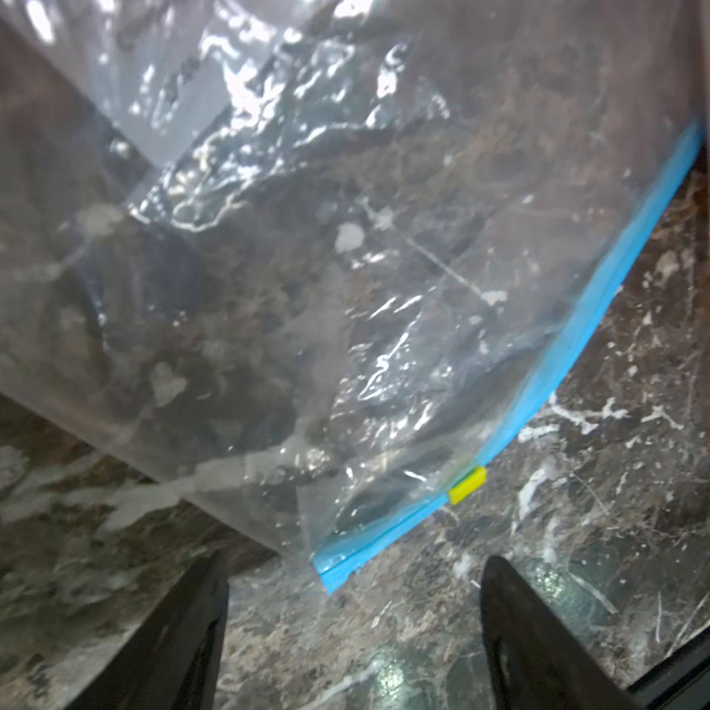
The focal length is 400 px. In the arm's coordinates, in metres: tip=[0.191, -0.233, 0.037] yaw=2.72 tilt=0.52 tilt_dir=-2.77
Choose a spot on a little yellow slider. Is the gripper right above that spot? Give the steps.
Little yellow slider: at (466, 483)
Spot straight below the gripper: (312, 518)
Gap right in the image ≈ 0.046 m
Gap up in the image ≈ 0.009 m
Image right, in the arm's axes = (cos(yaw), sin(yaw)) = (cos(2.72), sin(2.72)) = (-0.912, 0.409)
Image up, in the arm's axes = (-sin(yaw), cos(yaw)) = (-0.409, -0.912)
Move = gap right * image right + gap up * image up = 0.046 * (-0.912, 0.409) + 0.009 * (-0.409, -0.912) = (-0.046, 0.011) m
New position = tip + move = (0.191, -0.233) + (-0.046, 0.011) = (0.145, -0.222) m
Distance to move = sqrt((-0.046)^2 + 0.011^2) = 0.047 m
Lined up (within 0.02 m)? 0.047 >= 0.02, so no
